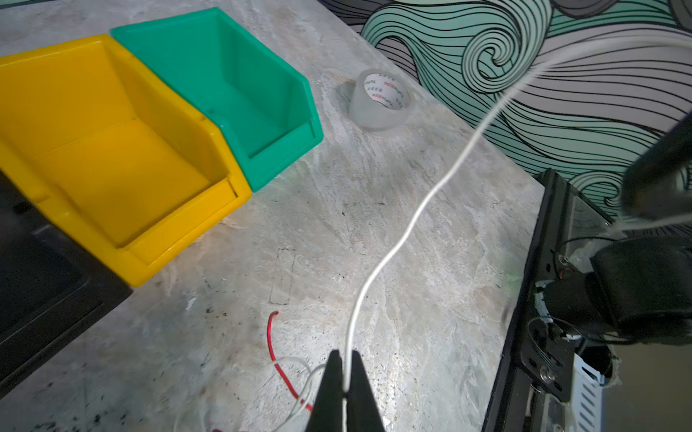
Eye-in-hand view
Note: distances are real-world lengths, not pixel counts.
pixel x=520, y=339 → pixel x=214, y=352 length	33.6 cm
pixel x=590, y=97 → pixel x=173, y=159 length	64.7 cm
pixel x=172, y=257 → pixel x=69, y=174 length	13.9 cm
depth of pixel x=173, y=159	26.7 cm
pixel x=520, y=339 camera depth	29.2 cm
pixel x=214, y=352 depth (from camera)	20.6 cm
